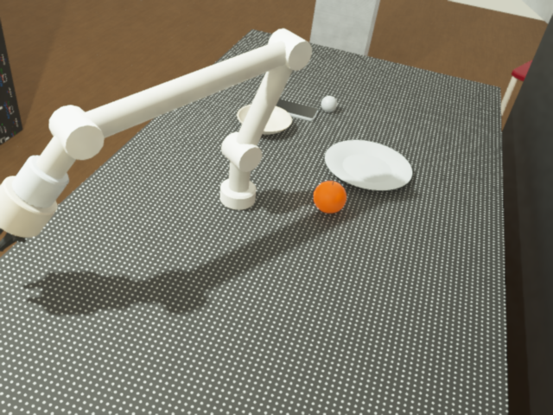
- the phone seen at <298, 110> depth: 1.4 m
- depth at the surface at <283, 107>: 1.4 m
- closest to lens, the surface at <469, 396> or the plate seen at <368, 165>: The surface at <469, 396>
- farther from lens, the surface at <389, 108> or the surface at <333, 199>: The surface at <389, 108>
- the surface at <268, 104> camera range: 1.0 m
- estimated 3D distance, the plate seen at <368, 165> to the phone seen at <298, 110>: 0.3 m
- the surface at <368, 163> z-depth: 1.3 m
